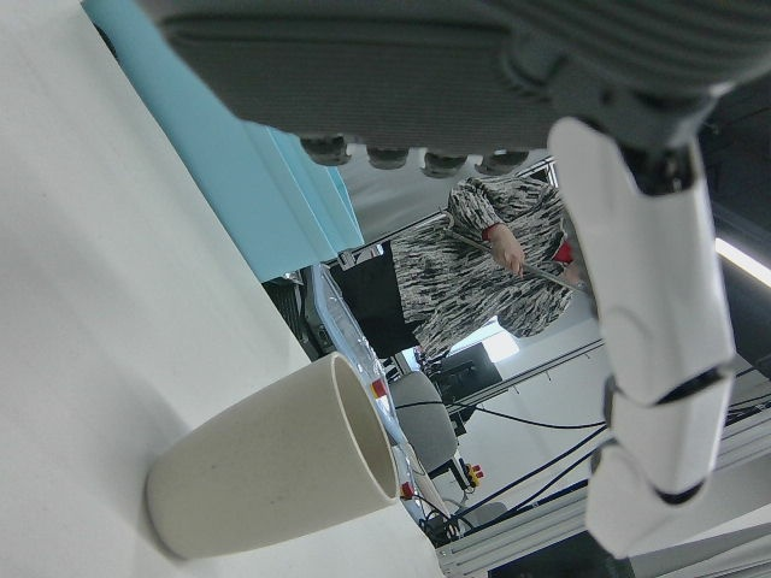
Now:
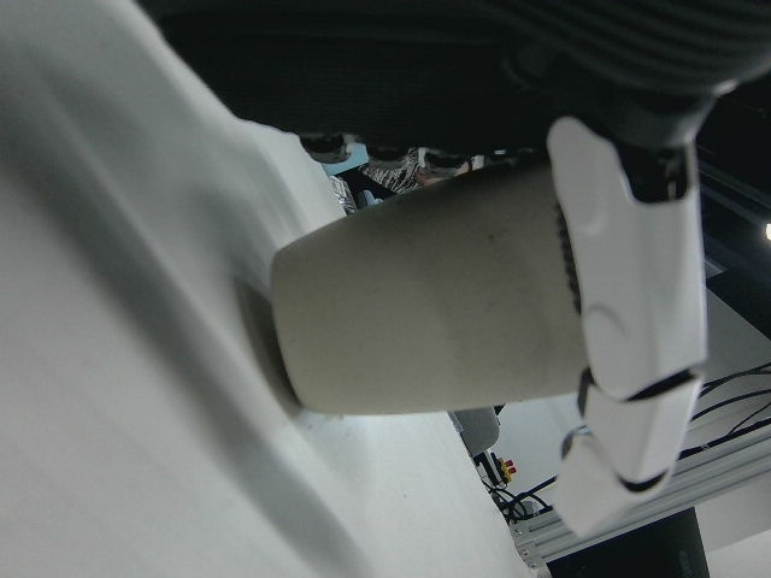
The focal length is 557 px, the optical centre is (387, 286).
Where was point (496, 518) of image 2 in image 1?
[422, 543]
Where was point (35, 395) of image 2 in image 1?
out of view
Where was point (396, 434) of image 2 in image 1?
hidden
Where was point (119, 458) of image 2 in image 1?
out of view
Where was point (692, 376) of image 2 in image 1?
on the gripper
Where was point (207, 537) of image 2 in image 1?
out of view
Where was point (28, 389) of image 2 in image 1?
out of view
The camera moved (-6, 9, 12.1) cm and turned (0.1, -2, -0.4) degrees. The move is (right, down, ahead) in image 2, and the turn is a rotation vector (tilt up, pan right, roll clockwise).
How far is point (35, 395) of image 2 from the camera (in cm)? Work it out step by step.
Match in image 1: out of view, so can't triangulate
Estimated depth ≈ 7.5 cm
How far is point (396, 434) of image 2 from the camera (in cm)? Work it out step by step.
Match in image 1: hidden, so can't triangulate
Estimated depth ≈ 29.7 cm
